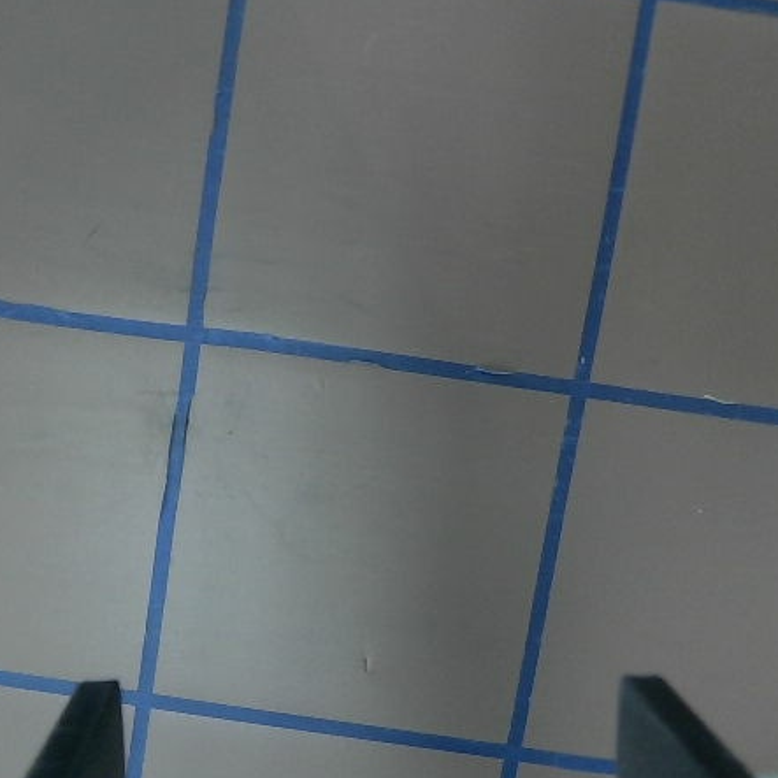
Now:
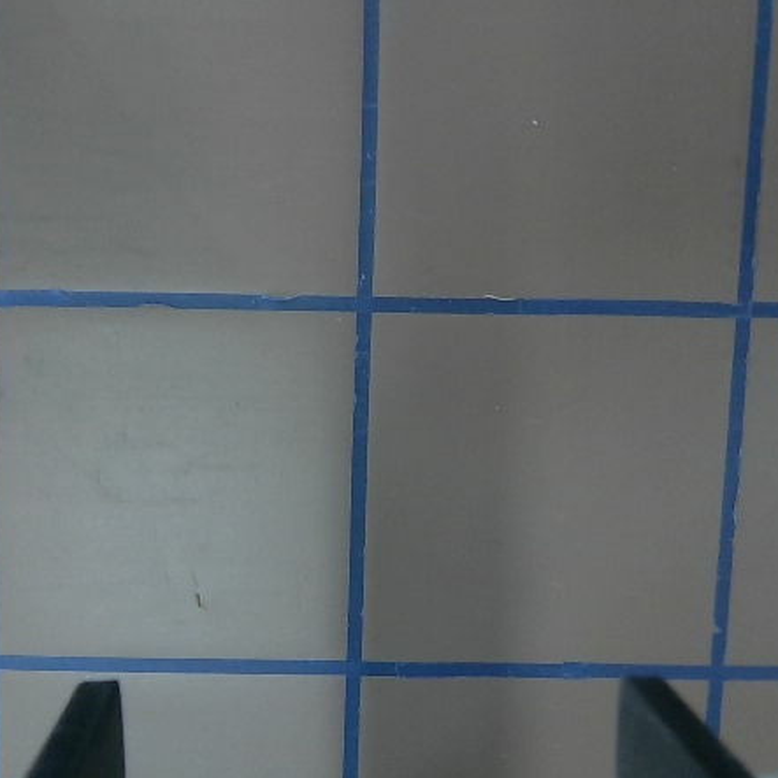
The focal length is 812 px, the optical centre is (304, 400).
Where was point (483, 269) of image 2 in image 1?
[706, 369]
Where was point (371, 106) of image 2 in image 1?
[617, 189]
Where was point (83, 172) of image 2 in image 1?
[313, 220]
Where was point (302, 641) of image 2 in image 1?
[465, 720]
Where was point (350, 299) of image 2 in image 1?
[566, 381]
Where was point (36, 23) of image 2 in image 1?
[288, 62]
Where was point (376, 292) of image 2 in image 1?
[594, 378]
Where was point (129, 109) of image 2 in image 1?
[369, 162]
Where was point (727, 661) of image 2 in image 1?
out of view
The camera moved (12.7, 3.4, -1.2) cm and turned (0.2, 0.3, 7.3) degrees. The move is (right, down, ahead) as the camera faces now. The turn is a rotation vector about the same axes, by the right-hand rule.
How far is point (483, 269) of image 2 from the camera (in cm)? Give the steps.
In image 1: (706, 369)
Lens distortion: small
With the camera's turn undone = (706, 369) rotated by (-0.2, -0.3, -7.3) degrees = (694, 321)
Disparity in x = 694 - 483 = 211 px
Pixels from centre = 694 - 304 = 390 px
Depth = (focal length * move right - pixels from centre * move ahead) / disparity = (812 * 12.7 - 390 * (-1.2)) / 211 = (10312.4 - (-468)) / 211 = 10780.4 / 211 = 51.1 cm
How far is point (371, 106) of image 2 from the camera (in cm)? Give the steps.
In image 1: (617, 189)
Lens distortion: small
With the camera's turn undone = (617, 189) rotated by (-0.2, -0.3, -7.3) degrees = (583, 155)
Disparity in x = 583 - 371 = 212 px
Pixels from centre = 583 - 304 = 279 px
Depth = (focal length * move right - pixels from centre * move ahead) / disparity = (812 * 12.7 - 279 * (-1.2)) / 212 = (10312.4 - (-334.8)) / 212 = 10647.2 / 212 = 50.2 cm
